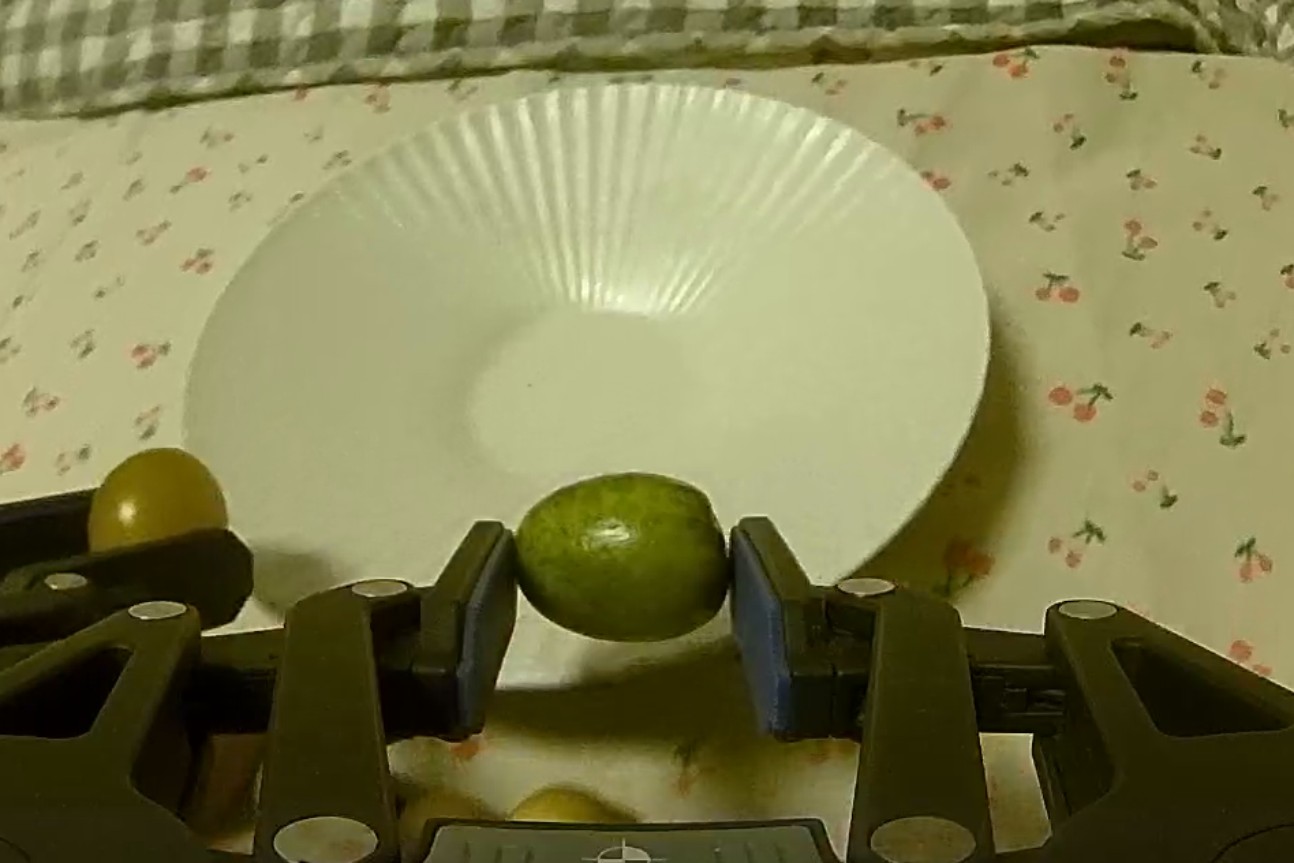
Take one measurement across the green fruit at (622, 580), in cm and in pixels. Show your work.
Physical size ~ 2.2 cm
Endpoints: (622, 474), (622, 641)
Apparent size = 641 - 474 = 167 px
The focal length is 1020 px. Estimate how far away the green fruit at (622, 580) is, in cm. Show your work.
Distance = focal length * physical size / apparent size = 1020 * 2.2 / 167 = 13.4 cm
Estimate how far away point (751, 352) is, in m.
0.28
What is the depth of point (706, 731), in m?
0.21
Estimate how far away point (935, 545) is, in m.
0.24
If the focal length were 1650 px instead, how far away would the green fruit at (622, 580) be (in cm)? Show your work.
Distance = focal length * physical size / apparent size = 1650 * 2.2 / 167 = 21.7 cm
